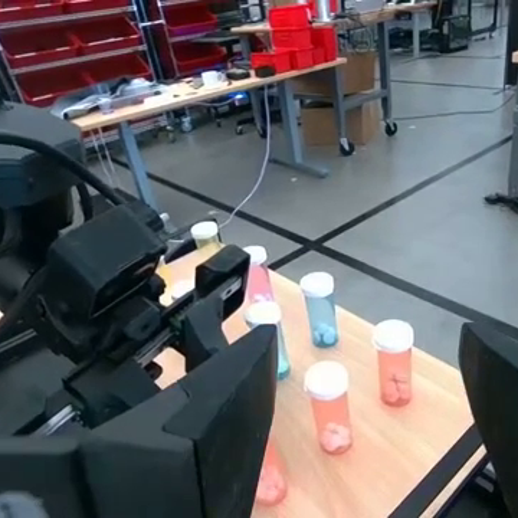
The blue bottle seen at (315, 282) is positioned to the gripper's left.
Along the gripper's pointing direction, the blue bottle seen at (315, 282) lies ahead of the fingertips by 0.25 m.
